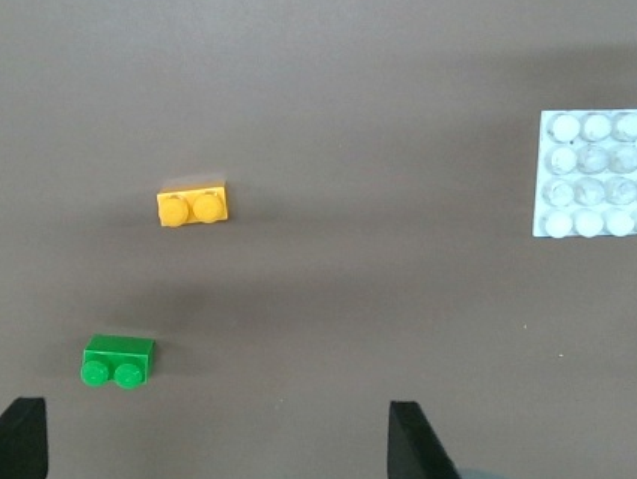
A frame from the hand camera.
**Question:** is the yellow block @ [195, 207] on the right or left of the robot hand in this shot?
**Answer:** Left

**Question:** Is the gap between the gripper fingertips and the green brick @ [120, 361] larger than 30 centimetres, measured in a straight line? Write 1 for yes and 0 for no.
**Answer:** 1

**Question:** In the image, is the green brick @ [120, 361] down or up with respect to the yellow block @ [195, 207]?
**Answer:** Down

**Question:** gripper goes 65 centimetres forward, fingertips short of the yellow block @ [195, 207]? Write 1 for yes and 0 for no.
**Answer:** 0

